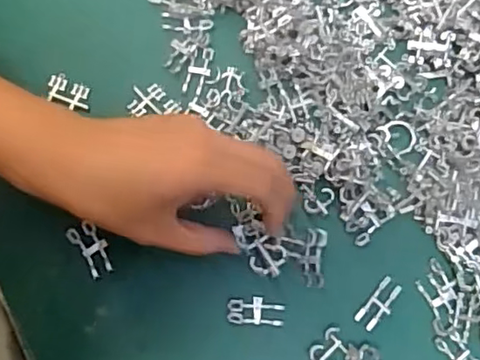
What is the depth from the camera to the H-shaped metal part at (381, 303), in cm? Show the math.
Opposite edges: (400, 285), (364, 329)
True size across the view ~ 3.4 cm
Size in the image = sqrt((400 - 364)**2 + (329 - 285)**2) = 57 px
Focal length ~ 580 px
Distance = focal length * true size / size in the image = 580 * 3.4 / 57 = 34.6 cm
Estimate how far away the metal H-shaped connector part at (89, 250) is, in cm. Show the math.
Opposite edges: (80, 222), (111, 271)
True size across the view ~ 3.5 cm
Size in the image = sqrt((111 - 80)**2 + (271 - 222)**2) = 58 px
Distance = focal length * true size / size in the image = 580 * 3.5 / 58 = 35.0 cm
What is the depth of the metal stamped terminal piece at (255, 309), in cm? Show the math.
Opposite edges: (226, 308), (284, 310)
True size across the view ~ 3.4 cm
Size in the image = sqrt((284 - 226)**2 + (310 - 308)**2) = 58 px
Distance = focal length * true size / size in the image = 580 * 3.4 / 58 = 34.0 cm
